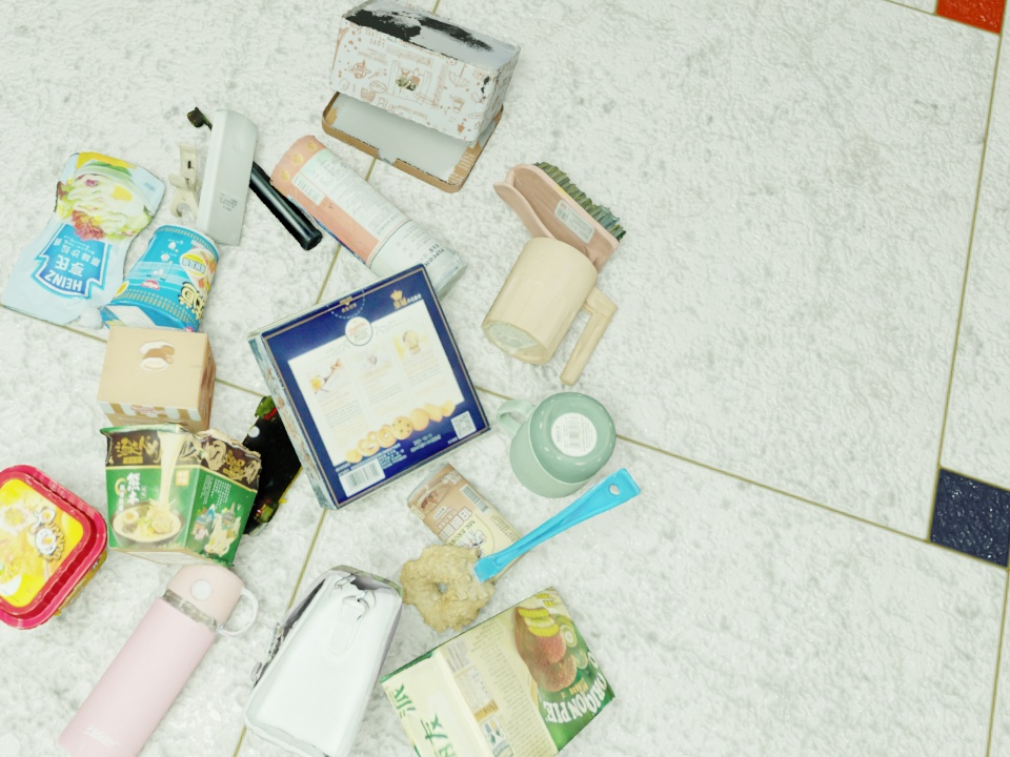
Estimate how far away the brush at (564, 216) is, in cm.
102.9
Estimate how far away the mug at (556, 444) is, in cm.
92.5
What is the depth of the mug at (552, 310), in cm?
99.0
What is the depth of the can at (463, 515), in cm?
91.6
